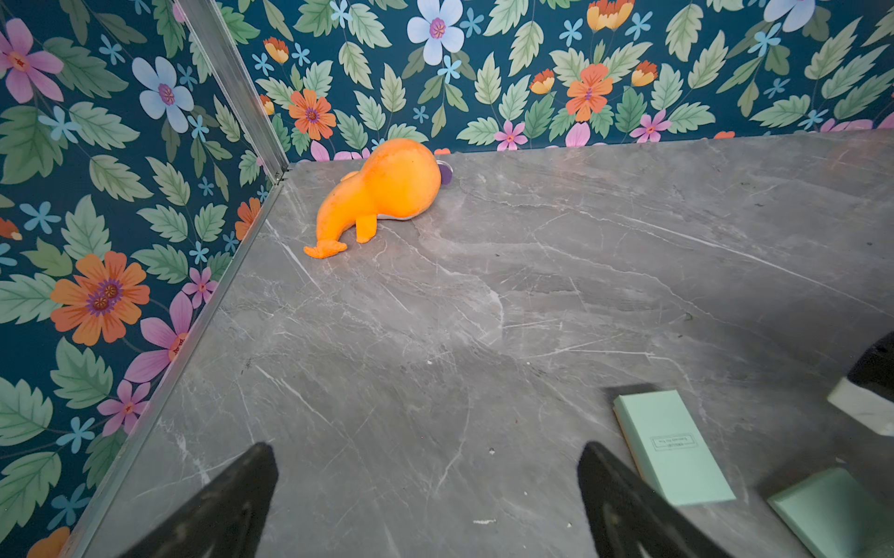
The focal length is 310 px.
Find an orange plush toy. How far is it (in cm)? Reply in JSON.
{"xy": [392, 189], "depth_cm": 43.5}
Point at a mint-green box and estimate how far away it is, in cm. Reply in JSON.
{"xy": [678, 468], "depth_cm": 24.8}
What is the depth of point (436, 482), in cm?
28.3
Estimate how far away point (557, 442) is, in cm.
29.1
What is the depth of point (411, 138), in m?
0.59
